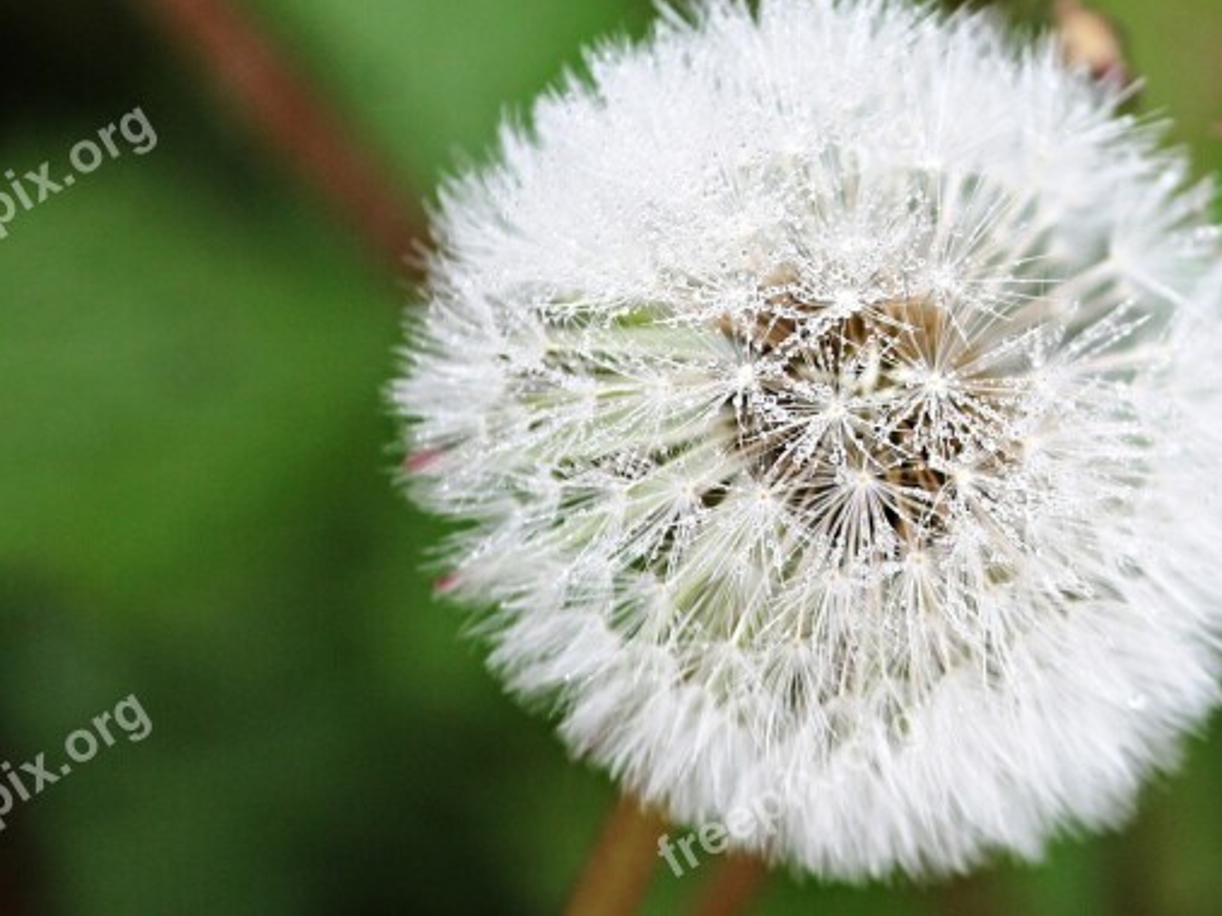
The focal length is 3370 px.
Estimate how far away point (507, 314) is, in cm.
15.7
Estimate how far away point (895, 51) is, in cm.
15.8
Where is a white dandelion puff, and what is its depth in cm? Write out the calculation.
Position in the image: (852, 432)
Edge pixels: (548, 100), (1170, 765)
Apparent size = √((1170 - 548)² + (765 - 100)²) = 911 px
Real size ≈ 4.2 cm
Depth = focal length · real size / apparent size = 3370 · 4.2 / 911 = 15.5 cm
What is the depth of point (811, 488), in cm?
15.6
